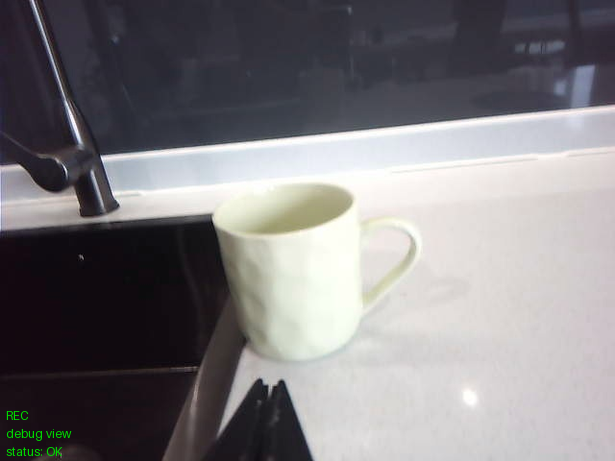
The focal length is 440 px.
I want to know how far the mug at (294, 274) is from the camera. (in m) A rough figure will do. approx. 0.24 metres
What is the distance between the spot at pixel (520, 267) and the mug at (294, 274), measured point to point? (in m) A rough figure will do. approx. 0.20 metres
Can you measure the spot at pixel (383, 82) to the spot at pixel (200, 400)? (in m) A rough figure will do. approx. 0.46 metres
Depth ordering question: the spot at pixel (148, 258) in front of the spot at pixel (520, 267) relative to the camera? nope
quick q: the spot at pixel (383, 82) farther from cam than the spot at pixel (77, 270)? yep
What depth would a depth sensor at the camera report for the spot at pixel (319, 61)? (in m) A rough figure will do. approx. 0.56 metres
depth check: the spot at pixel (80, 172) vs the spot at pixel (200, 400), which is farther the spot at pixel (80, 172)
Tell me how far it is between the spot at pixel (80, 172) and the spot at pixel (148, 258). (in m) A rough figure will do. approx. 0.17 metres
